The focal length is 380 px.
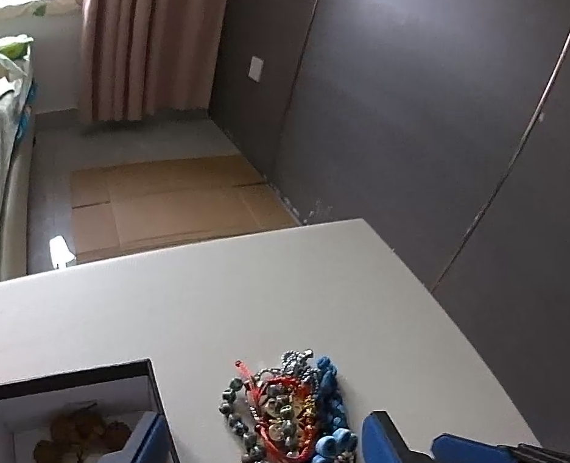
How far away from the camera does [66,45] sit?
4.121ft

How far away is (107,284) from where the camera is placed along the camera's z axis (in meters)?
0.29

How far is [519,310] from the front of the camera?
590 mm

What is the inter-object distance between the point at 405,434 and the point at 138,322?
220mm

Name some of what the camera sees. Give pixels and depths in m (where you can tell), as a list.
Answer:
- white bench [260, 309]: 0.303 m
- open black box [65, 382]: 0.161 m
- brown bead bracelet [65, 443]

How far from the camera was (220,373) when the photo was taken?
246 mm

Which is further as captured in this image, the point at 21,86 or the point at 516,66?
the point at 21,86

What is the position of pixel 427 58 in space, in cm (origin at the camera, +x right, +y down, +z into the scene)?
(30.4, -38.9, 71.4)

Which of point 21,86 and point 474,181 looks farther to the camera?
point 21,86

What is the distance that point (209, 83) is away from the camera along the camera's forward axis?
1.62 m

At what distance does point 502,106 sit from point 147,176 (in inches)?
43.38

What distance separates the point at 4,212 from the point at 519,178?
0.95m

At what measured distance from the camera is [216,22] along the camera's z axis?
1448mm

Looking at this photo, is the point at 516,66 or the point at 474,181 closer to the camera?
the point at 516,66

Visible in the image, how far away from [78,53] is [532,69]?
1.57m

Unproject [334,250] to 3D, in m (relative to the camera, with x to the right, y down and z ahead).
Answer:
(0.051, 0.019, 0.388)

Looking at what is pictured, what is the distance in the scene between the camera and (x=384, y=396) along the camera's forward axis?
10.26 inches

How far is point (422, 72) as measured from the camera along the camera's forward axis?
73.3 centimetres
